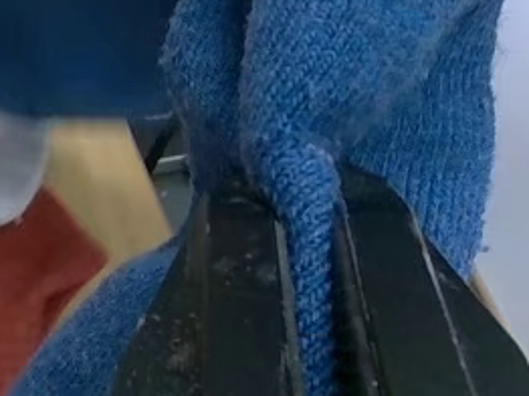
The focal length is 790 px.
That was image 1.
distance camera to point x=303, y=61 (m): 0.084
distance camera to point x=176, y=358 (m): 0.066
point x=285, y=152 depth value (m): 0.084
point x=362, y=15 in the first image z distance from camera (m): 0.086
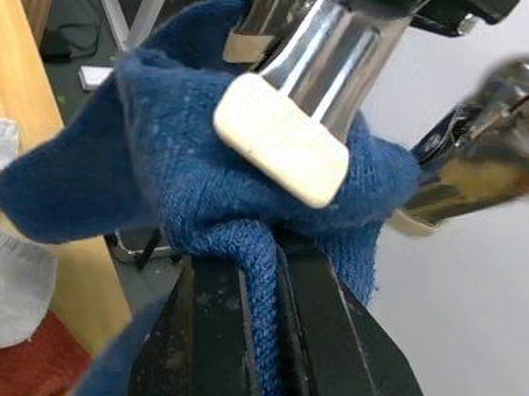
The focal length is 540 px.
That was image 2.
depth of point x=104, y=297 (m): 0.282
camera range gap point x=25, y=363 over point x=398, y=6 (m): 0.146
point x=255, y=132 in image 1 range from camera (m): 0.086
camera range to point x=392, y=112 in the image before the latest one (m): 0.097
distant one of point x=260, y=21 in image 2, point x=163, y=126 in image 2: point x=260, y=21 in image 2
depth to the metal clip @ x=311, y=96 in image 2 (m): 0.083
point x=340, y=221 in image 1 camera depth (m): 0.081
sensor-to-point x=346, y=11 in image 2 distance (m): 0.084
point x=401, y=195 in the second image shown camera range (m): 0.102
